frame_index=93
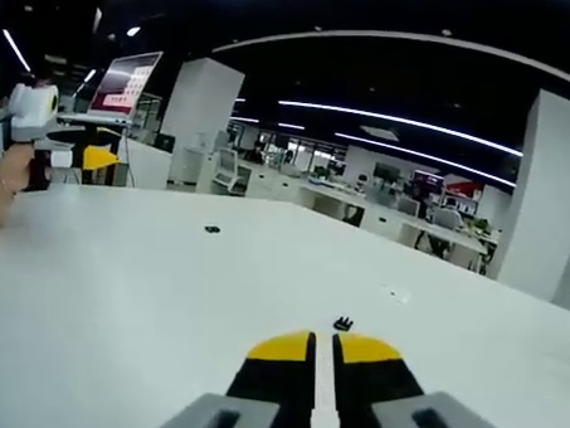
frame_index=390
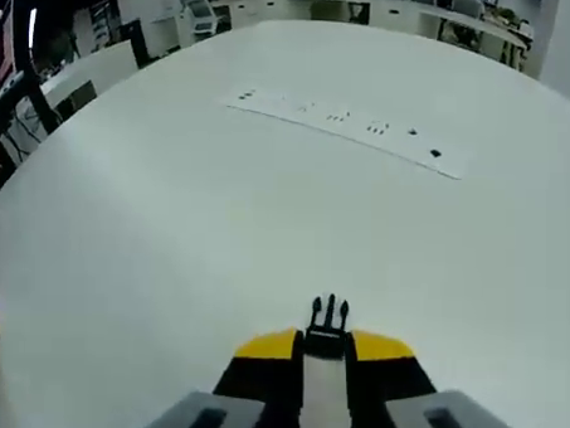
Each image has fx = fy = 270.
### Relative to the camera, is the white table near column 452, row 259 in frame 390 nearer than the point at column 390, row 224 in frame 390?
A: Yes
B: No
A

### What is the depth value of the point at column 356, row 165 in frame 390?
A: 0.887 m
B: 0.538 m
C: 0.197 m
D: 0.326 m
C

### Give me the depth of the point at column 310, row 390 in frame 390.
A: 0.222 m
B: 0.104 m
B

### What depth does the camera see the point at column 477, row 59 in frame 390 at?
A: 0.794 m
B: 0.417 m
B

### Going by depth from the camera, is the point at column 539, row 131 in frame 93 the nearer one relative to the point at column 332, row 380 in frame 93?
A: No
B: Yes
A

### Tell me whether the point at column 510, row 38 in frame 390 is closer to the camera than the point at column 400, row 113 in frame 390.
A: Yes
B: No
B

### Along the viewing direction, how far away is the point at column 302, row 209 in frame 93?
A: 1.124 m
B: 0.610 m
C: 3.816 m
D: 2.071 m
A

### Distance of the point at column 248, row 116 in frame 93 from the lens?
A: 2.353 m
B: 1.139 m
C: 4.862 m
C

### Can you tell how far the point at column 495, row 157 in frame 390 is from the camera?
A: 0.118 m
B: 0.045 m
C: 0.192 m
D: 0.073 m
C

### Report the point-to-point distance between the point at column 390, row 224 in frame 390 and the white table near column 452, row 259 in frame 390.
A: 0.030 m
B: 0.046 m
B

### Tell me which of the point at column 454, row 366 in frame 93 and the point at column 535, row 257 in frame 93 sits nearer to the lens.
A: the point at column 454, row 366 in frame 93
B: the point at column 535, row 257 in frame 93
A

